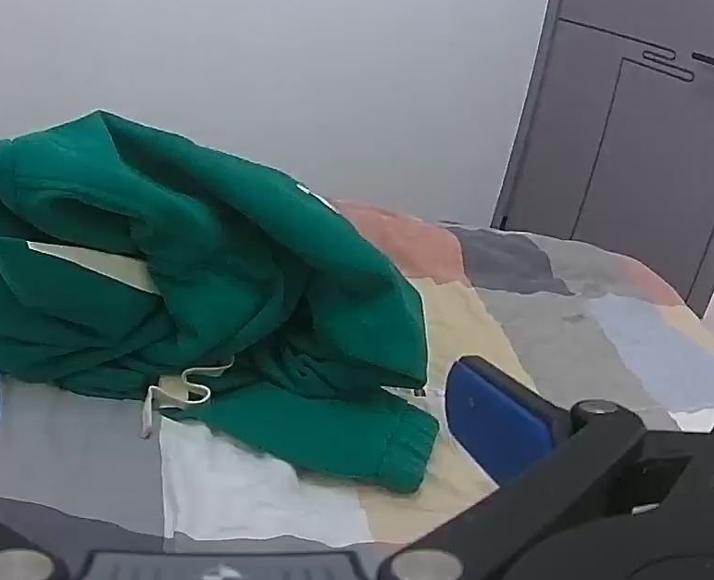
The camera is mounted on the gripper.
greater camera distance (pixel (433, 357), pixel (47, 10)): pixel (47, 10)
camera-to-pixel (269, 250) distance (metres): 0.58
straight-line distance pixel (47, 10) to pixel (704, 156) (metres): 1.70
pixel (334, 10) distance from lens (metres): 1.84
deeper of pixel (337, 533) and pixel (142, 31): pixel (142, 31)
